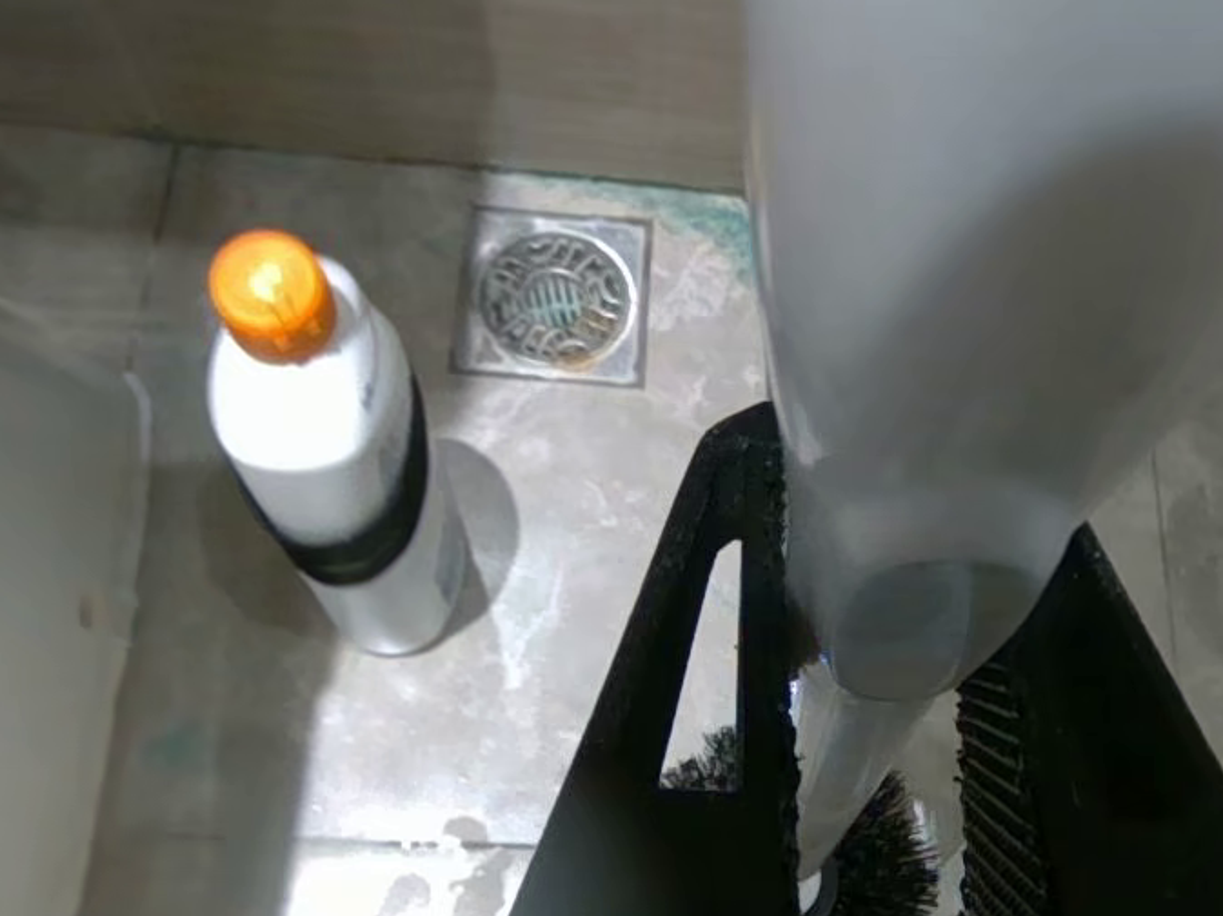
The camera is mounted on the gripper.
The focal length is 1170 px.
<question>Of the orange cap at (268, 289) and the floor drain at (551, 298), which is smaller once you account for perspective?</question>
<answer>The orange cap</answer>
<question>What is the depth of the floor drain at (551, 298) relative to the cleaner bottle at (317, 408), as seen from the camera: farther or closer?</question>
<answer>Farther</answer>
<question>So in this shot, is the floor drain at (551, 298) right or left of the orange cap at (268, 289)?</question>
<answer>Right</answer>
<question>Does the orange cap at (268, 289) have to move farther from or closer to the camera to get to the floor drain at (551, 298)?</question>
<answer>Farther</answer>
<question>Seen from the wrist camera, is moving the cleaner bottle at (317, 408) toward the floor drain at (551, 298) a move to the right or to the left?</question>
<answer>Right</answer>
